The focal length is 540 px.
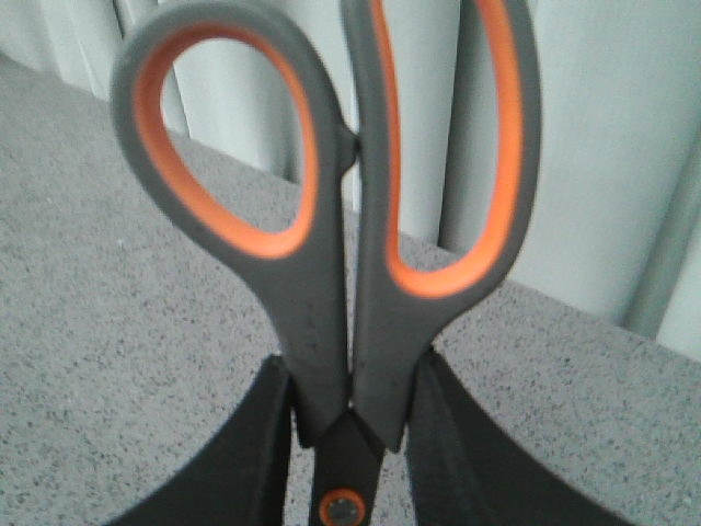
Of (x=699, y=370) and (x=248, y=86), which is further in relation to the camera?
(x=248, y=86)

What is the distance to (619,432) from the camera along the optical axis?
296 mm

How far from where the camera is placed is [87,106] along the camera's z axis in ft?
1.793

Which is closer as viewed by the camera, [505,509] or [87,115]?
[505,509]

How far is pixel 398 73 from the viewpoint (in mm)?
339

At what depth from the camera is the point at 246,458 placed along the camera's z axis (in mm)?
76

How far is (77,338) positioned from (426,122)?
0.850 ft

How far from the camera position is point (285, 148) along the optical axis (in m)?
0.474

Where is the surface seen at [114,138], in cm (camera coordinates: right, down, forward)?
(-21.5, -10.3, 50.3)

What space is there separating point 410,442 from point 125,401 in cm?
24.1

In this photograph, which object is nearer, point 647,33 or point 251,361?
point 647,33

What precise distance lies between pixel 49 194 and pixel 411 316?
1.406 feet

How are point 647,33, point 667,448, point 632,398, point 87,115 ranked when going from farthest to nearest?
1. point 87,115
2. point 632,398
3. point 667,448
4. point 647,33

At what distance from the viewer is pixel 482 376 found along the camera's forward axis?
0.320 metres

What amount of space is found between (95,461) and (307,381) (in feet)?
0.737

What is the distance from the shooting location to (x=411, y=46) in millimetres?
327

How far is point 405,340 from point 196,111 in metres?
0.447

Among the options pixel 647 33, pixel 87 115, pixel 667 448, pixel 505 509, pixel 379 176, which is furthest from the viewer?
pixel 87 115

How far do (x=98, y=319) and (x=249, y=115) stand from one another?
0.703 feet

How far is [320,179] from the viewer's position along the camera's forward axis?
0.289 ft

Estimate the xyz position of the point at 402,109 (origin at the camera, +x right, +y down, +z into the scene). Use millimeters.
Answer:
(36, -92, 353)

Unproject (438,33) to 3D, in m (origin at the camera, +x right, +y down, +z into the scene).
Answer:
(0.054, -0.129, 0.322)

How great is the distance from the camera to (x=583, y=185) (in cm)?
31.3
